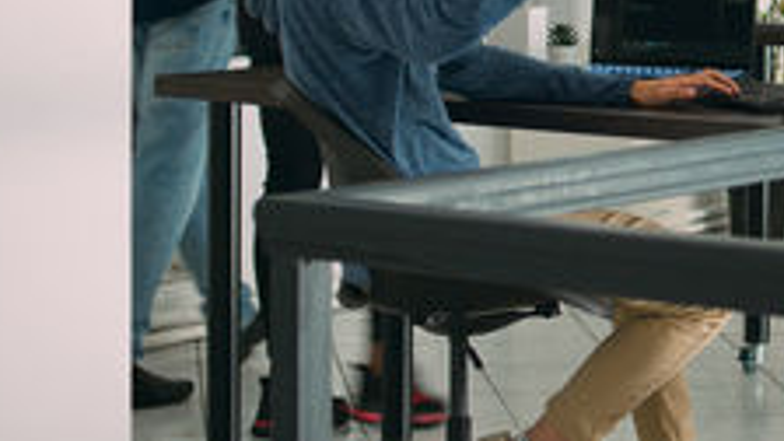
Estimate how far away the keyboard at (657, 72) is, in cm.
432.8
